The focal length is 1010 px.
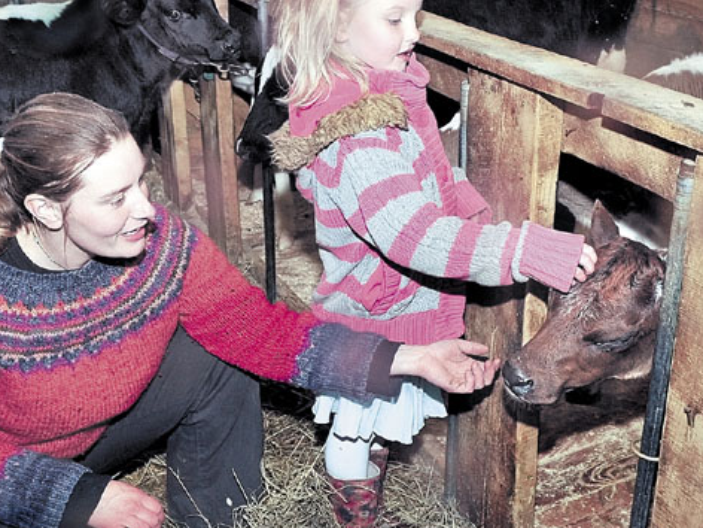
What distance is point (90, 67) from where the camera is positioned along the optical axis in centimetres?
503

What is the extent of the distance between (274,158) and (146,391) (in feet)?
2.50

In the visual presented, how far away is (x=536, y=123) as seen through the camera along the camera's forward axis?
2285 mm

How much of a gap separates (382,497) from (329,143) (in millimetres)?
1160

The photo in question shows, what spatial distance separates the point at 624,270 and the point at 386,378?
683mm

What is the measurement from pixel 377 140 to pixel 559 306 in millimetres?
690

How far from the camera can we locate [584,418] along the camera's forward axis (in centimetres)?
375

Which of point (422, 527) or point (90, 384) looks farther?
point (422, 527)

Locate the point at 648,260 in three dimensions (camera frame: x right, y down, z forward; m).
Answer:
(0.77, -0.01, 2.60)

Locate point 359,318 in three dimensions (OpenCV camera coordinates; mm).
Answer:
(21, 141, 2603)

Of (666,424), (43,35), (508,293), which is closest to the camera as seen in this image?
(666,424)

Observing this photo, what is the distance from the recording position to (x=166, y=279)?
2508mm

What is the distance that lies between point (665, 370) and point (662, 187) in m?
0.38

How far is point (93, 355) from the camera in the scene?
2373 millimetres

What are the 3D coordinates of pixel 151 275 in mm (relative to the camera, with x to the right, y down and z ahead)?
(-491, 27, 2467)

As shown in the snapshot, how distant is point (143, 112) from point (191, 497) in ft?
9.15

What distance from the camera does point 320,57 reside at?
7.62 ft

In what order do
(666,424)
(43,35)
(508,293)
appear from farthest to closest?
(43,35) → (508,293) → (666,424)

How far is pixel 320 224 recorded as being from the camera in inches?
97.3

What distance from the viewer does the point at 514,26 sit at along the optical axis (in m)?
5.50

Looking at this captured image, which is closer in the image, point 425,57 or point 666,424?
point 666,424

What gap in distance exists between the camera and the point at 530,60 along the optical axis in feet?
7.54
